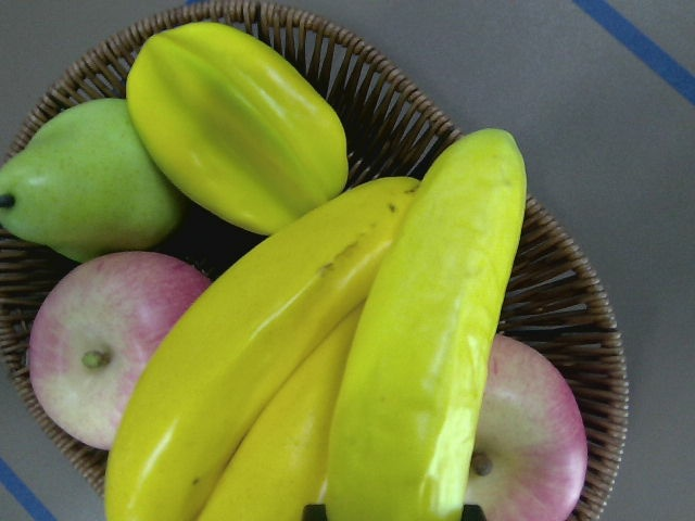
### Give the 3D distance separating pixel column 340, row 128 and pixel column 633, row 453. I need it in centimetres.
roughly 21.3 cm

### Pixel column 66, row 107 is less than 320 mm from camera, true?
yes

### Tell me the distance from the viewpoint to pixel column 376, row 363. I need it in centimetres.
roughly 13.1 cm

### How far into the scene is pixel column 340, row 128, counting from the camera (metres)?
roughly 0.223 m

